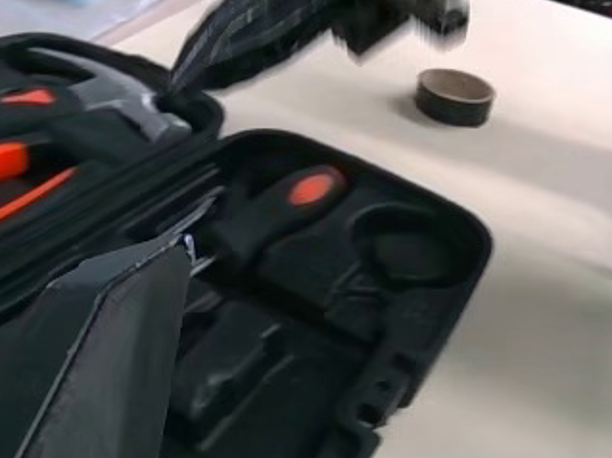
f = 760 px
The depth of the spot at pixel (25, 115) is 35 cm.
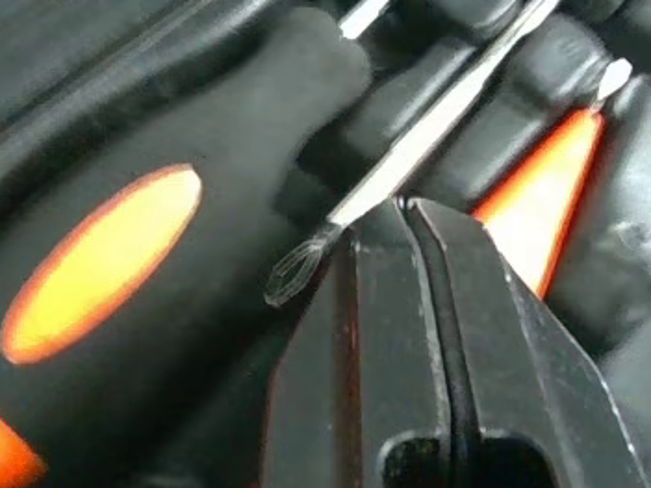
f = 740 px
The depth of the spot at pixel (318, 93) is 11 cm.
